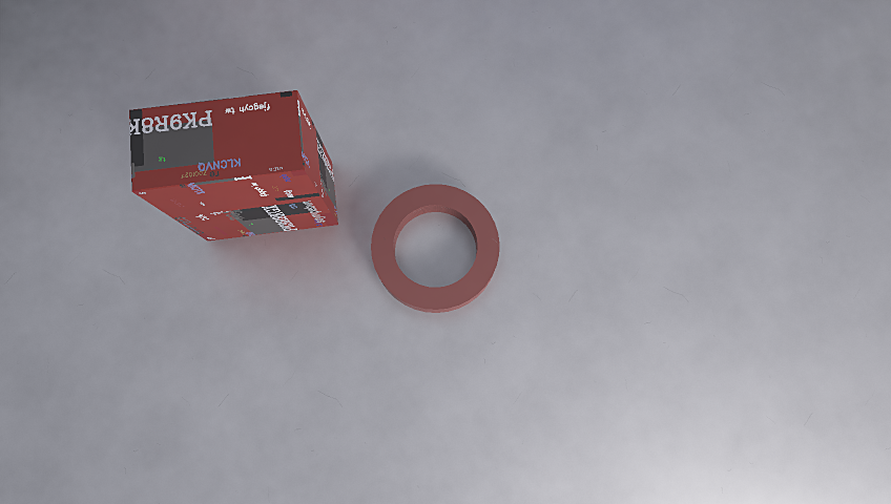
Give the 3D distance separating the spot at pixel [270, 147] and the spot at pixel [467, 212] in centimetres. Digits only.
19.7
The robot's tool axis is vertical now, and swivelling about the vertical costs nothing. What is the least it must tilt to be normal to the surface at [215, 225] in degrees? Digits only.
90
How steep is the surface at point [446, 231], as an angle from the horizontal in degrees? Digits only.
0
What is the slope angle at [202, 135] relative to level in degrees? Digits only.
0
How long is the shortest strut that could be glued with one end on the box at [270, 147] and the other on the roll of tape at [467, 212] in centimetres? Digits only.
3.7
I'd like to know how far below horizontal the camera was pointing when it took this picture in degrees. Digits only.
78
